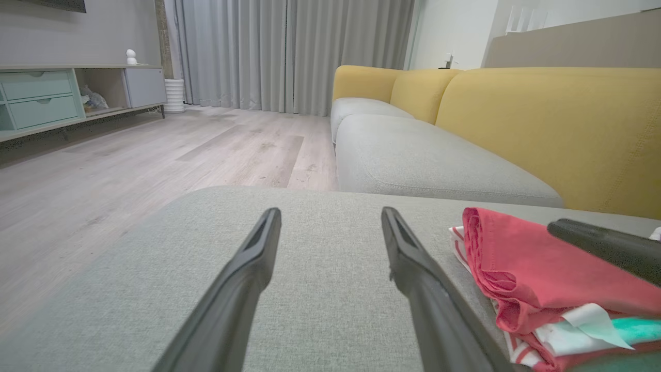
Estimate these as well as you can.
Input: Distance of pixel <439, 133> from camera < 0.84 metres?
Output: No.
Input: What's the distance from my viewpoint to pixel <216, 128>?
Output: The distance from the camera to pixel <216, 128> is 2.33 metres.
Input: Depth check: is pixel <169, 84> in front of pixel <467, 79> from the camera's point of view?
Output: No.
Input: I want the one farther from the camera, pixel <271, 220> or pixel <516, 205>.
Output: When pixel <271, 220> and pixel <516, 205> are compared by camera distance, the farther is pixel <516, 205>.
